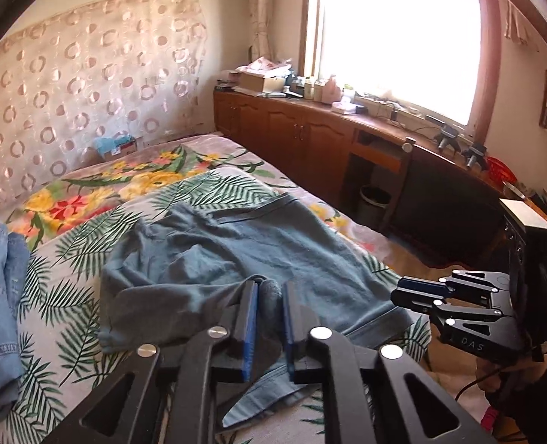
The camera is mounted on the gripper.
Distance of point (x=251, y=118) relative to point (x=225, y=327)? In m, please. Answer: 1.826 m
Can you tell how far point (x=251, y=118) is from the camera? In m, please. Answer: 1.685 m
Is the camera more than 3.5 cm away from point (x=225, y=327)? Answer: yes
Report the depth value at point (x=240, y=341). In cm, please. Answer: 6.9 cm
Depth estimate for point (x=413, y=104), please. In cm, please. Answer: 115.9 cm
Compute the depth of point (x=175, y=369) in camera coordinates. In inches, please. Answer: 2.3 in
